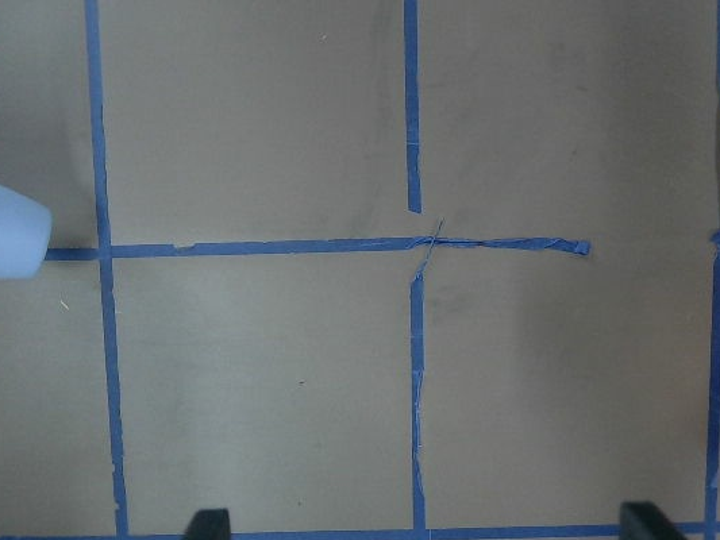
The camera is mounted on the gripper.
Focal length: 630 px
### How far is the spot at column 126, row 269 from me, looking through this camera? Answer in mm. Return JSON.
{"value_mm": 496}

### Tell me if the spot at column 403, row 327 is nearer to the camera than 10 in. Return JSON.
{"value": false}

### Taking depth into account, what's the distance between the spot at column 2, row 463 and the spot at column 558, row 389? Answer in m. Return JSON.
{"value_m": 0.452}

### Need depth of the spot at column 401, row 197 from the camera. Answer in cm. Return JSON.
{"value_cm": 48.7}

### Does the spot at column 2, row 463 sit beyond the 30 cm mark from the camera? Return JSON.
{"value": true}

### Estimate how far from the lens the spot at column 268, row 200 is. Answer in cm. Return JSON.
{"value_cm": 49.0}

